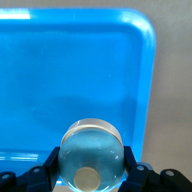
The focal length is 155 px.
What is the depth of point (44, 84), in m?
0.22
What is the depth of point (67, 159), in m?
0.12
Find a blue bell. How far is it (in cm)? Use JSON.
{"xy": [92, 157], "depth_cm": 11.7}
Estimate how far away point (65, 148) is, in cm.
12.5
